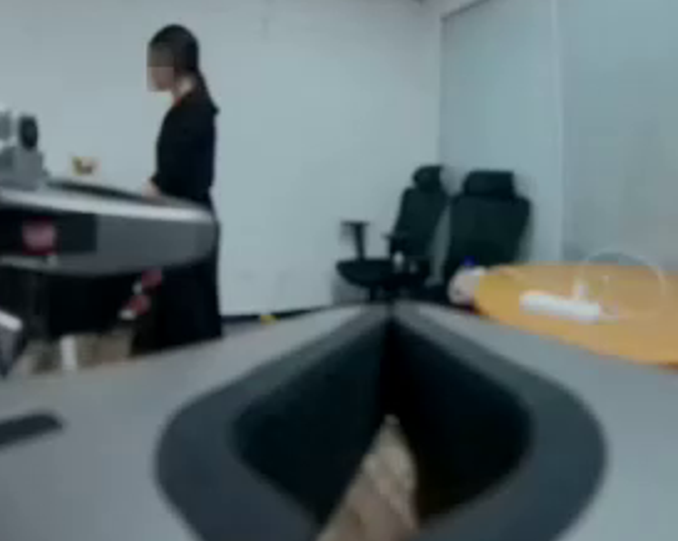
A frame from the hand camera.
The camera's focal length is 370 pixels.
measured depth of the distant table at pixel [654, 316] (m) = 0.87
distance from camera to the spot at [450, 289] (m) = 2.07
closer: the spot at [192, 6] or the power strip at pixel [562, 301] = power strip at pixel [562, 301]
